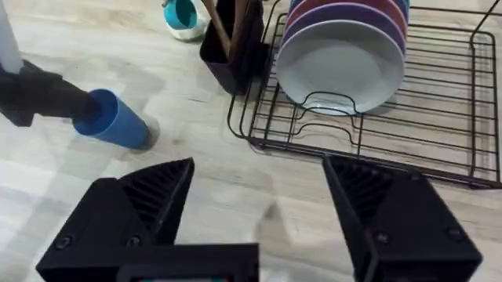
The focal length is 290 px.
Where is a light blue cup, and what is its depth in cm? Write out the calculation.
Pixel: (180, 12)
Opposite edges: (164, 14), (196, 14)
Span in pixels = 196 - 164 = 32 px
True span ≈ 6.1 cm
Distance = focal length × true span / span in pixels = 290 × 6.1 / 32 = 55.3 cm
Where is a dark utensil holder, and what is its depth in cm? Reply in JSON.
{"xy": [232, 73], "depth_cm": 41.2}
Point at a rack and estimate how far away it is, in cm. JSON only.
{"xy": [427, 133], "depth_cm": 45.1}
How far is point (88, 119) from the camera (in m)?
0.424
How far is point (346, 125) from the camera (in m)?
0.474
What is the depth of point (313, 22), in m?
0.364
